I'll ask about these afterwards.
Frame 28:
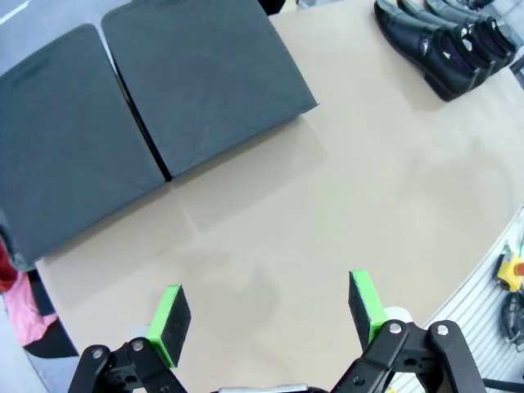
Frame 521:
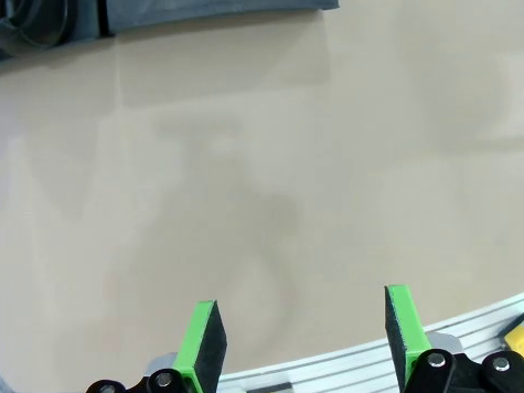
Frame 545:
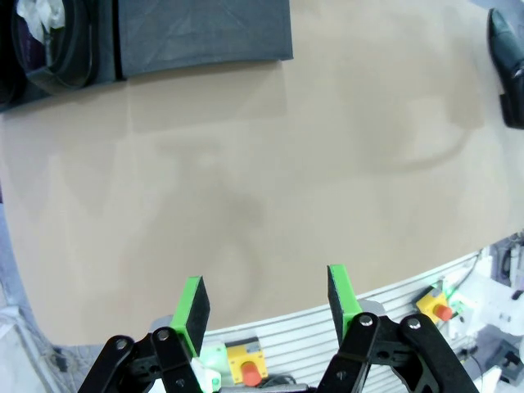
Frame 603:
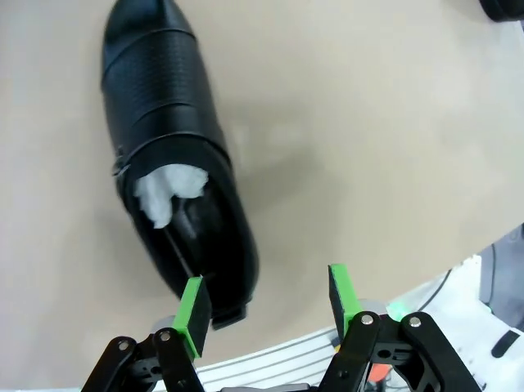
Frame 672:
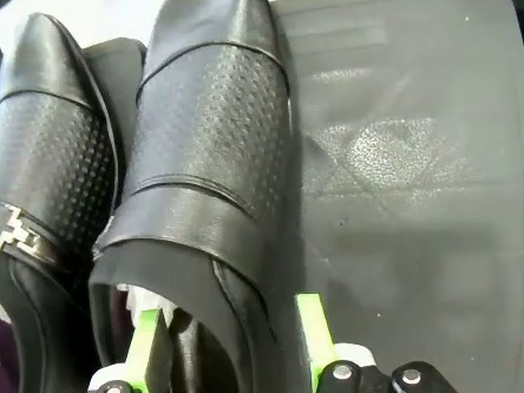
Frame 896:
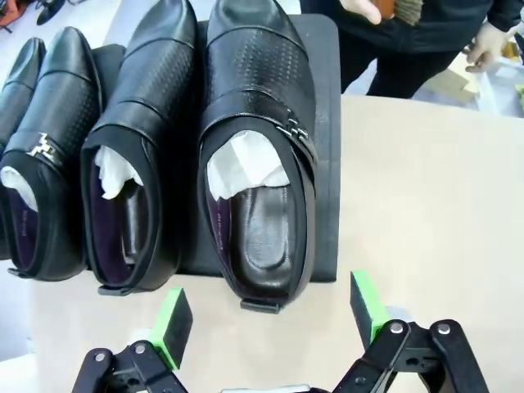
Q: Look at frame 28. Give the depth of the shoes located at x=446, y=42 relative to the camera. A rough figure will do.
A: 457 millimetres
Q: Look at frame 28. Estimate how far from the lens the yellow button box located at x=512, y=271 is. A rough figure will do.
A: 543 millimetres
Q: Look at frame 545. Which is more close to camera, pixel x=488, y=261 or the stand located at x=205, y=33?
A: the stand located at x=205, y=33
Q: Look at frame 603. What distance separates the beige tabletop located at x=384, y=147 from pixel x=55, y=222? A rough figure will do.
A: 327 millimetres
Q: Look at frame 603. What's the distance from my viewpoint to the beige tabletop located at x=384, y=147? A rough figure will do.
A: 271 millimetres
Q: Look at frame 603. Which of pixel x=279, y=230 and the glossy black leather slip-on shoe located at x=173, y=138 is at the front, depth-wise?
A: the glossy black leather slip-on shoe located at x=173, y=138
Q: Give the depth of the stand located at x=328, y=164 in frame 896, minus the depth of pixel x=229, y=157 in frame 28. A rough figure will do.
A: -159 millimetres
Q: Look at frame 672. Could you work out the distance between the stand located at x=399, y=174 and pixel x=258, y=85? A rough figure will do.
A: 83 millimetres
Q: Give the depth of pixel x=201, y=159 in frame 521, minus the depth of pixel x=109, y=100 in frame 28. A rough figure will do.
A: 94 millimetres
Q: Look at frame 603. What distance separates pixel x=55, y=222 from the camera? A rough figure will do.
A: 236 millimetres
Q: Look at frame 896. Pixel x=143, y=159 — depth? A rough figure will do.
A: 186 millimetres
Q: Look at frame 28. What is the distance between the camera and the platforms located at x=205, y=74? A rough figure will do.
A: 345 millimetres
